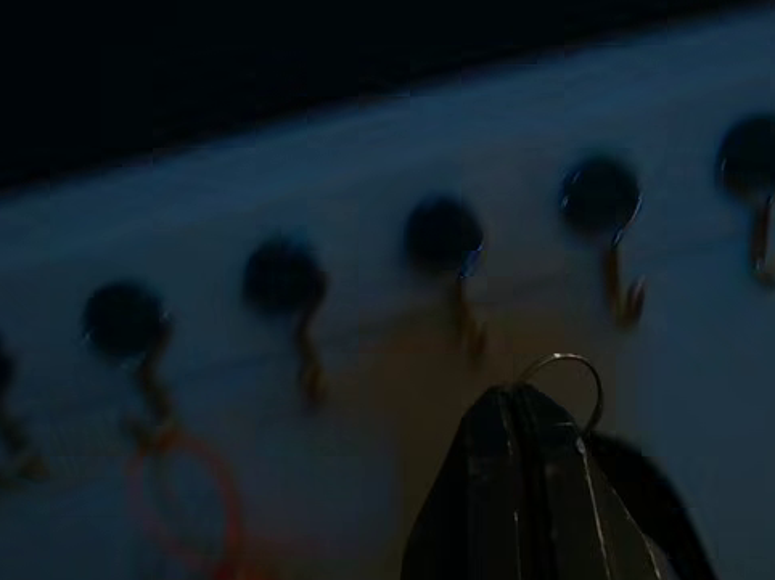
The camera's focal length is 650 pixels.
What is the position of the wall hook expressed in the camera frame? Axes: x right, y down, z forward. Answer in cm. (7.3, -4.4, 16.0)
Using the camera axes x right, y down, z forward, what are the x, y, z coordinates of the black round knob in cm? (-8.3, -0.4, 15.8)
